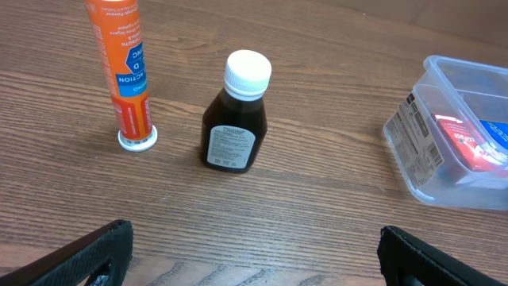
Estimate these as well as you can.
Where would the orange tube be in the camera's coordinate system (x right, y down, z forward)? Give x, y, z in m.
[-0.077, -0.070, 0.139]
